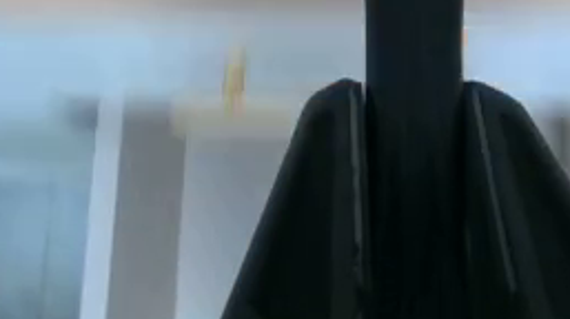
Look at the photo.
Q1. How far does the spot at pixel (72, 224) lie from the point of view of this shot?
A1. 107.0 cm

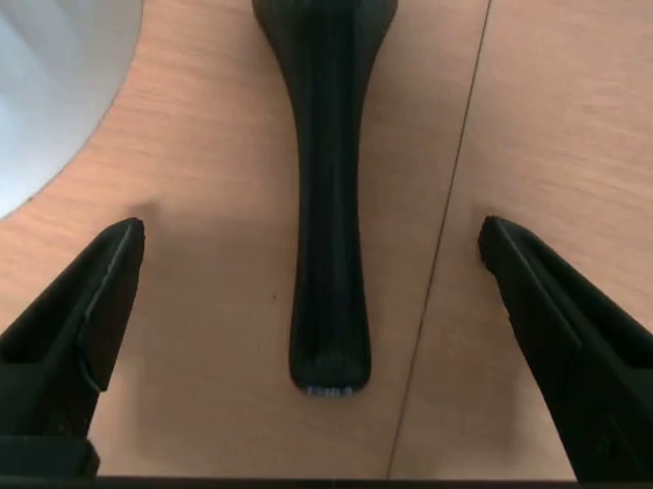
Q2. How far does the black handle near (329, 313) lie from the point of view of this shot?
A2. 13.2 cm

